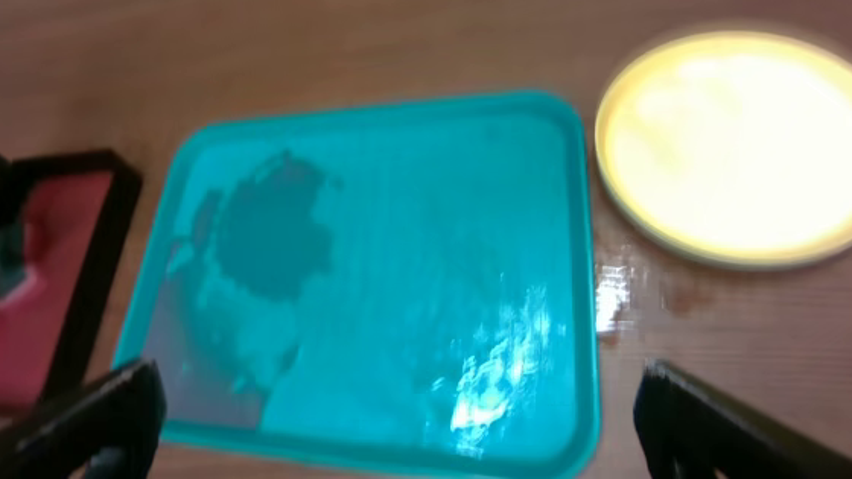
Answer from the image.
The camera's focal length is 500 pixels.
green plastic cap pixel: No green plastic cap in this image
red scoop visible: Nope
